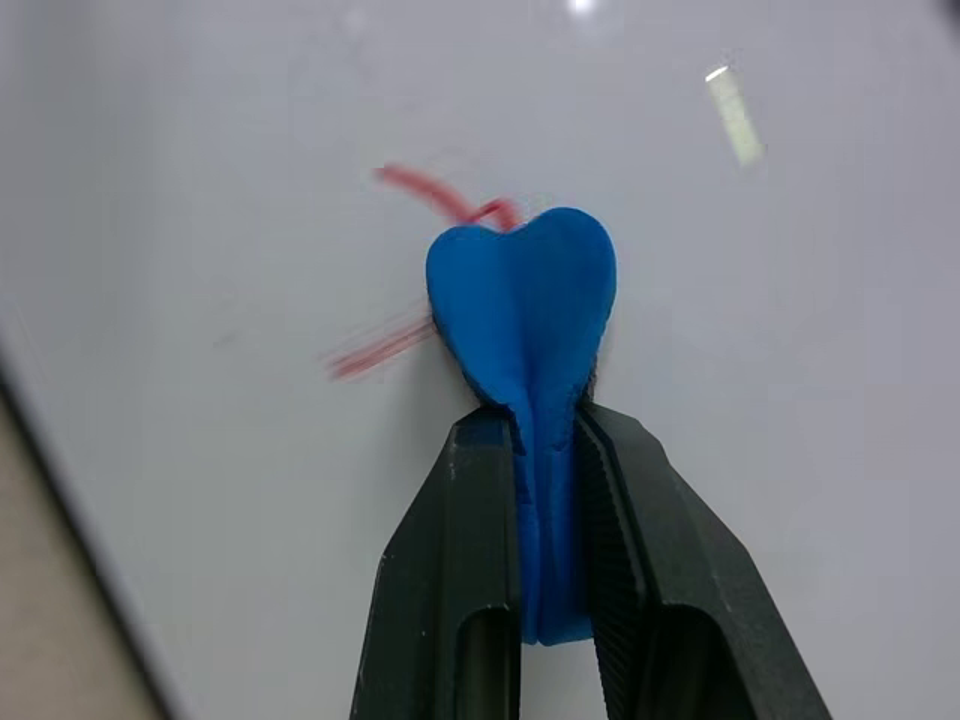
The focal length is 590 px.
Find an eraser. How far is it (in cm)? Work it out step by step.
Location: (524, 315)
Edge pixels: (514, 228), (582, 638)
Apparent size = √((582 - 514)² + (638 - 228)²) = 416 px
Physical size ≈ 6.8 cm
Depth = focal length × physical size / apparent size = 590 × 6.8 / 416 = 9.6 cm
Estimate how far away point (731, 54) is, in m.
0.125
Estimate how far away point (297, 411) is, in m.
0.119
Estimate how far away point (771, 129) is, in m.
0.125
